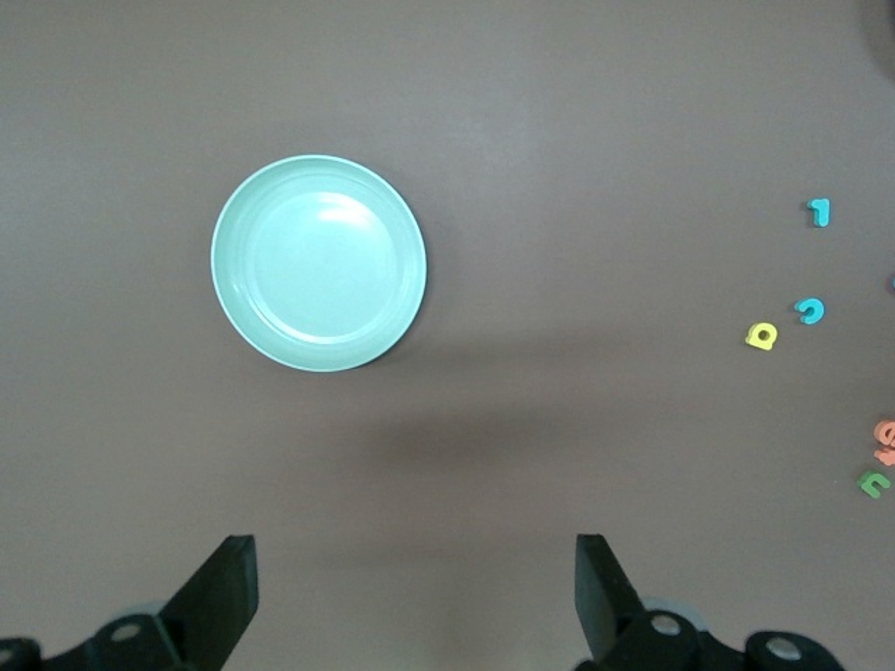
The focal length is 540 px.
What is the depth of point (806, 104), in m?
0.49
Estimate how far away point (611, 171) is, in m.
0.50
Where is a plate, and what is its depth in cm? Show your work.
Position in the image: (318, 252)
Opposite edges: (318, 155), (318, 371)
Size in pixels = 371 - 155 = 216 px
Real size ≈ 19.7 cm
Depth = focal length * real size / size in pixels = 540 * 19.7 / 216 = 49.2 cm
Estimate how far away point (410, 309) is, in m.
0.51
